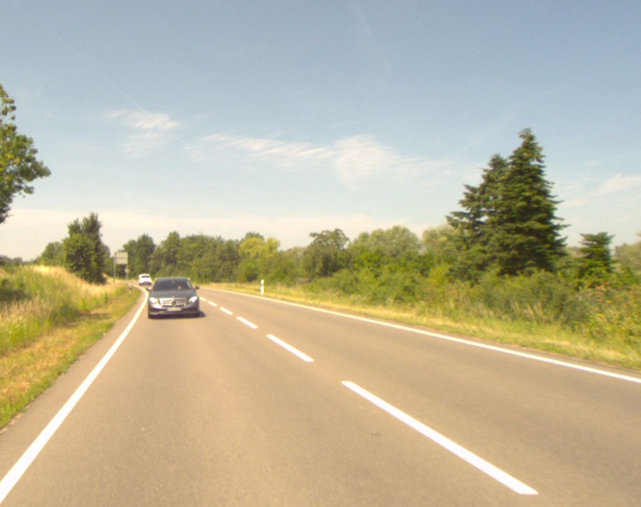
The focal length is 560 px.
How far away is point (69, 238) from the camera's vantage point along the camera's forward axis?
42188mm

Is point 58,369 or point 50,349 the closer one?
point 58,369

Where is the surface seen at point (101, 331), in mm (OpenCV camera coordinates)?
(-6376, 2258, 15170)

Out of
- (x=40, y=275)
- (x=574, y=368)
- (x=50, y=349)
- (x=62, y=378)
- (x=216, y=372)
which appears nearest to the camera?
(x=62, y=378)

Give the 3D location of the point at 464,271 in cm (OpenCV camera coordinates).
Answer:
(1549, 226, 7187)

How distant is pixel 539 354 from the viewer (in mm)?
11721

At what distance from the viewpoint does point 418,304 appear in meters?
24.5

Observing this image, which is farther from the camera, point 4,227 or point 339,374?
point 4,227

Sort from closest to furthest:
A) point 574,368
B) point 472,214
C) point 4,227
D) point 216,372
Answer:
point 216,372 → point 574,368 → point 4,227 → point 472,214

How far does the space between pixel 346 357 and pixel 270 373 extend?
2.03 metres

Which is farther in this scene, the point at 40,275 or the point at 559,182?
the point at 559,182

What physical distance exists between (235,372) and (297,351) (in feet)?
9.10

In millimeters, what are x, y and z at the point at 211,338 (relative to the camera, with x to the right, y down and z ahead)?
(-2896, 2180, 14108)

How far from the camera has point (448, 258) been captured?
86.1m

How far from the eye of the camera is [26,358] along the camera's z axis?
10.7 m

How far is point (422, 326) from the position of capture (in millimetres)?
16517

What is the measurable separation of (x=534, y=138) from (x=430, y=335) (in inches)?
1340

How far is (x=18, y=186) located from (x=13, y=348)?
9.74 metres

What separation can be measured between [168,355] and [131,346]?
1780 mm

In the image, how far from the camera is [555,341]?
1437 centimetres

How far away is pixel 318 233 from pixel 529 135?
28.9 meters

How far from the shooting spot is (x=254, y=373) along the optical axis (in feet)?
30.2

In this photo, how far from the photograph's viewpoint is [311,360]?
10600 mm
